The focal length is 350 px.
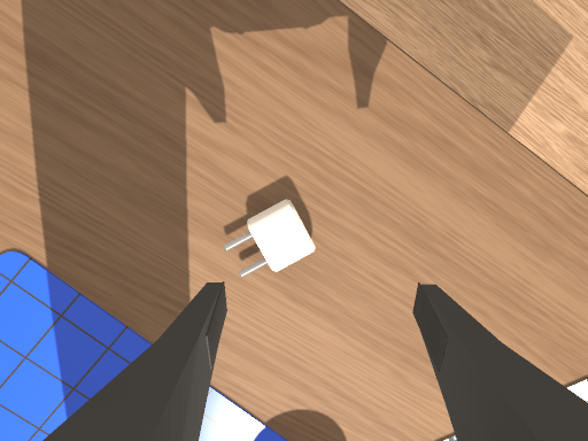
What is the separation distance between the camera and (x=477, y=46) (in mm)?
1141

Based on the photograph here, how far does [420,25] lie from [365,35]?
108.4 centimetres

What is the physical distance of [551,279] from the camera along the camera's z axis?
0.836 ft

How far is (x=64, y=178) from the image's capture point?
0.687 ft

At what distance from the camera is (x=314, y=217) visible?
0.23 m

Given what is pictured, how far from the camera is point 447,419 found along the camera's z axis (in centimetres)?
26.2

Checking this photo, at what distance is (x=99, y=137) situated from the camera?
20.8 cm

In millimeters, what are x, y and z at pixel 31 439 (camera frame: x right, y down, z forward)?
(-168, 140, 227)

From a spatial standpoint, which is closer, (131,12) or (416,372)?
(131,12)

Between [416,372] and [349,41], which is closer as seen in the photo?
[349,41]

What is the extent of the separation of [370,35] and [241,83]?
0.277 ft

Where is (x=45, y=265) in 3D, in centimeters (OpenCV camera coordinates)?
(-15.1, 2.8, 21.5)

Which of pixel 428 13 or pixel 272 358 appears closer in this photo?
pixel 272 358

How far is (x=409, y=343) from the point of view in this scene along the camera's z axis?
0.819 ft

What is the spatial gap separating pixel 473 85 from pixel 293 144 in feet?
3.85

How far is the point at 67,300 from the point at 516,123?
4.493ft

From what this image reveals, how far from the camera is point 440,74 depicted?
114.0 centimetres
